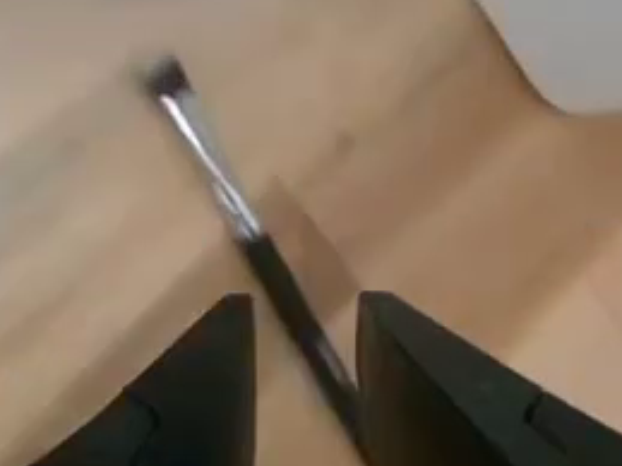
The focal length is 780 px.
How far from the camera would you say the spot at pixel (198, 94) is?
Estimated at 8.0 inches.

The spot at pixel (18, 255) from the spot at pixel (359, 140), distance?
approx 3.8 inches

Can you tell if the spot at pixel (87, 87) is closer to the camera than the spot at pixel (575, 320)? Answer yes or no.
Yes

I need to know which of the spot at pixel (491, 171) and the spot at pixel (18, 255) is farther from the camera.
The farther one is the spot at pixel (491, 171).

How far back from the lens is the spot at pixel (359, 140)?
About 8.7 inches.

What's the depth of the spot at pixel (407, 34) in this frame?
It's 9.1 inches away.

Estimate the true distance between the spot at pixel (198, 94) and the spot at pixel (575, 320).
Around 5.2 inches.

